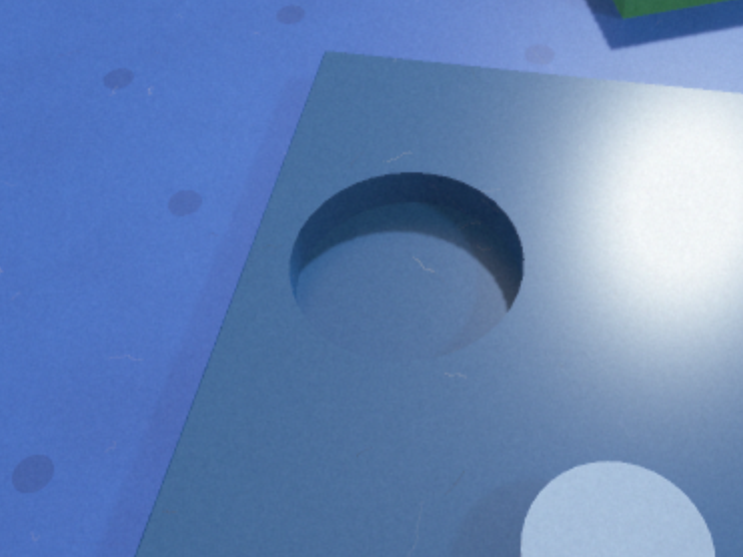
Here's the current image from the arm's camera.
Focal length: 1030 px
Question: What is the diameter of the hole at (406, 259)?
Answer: about 5.0 cm

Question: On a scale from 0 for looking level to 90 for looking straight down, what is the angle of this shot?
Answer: about 54°

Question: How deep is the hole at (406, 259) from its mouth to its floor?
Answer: about 1.1 cm

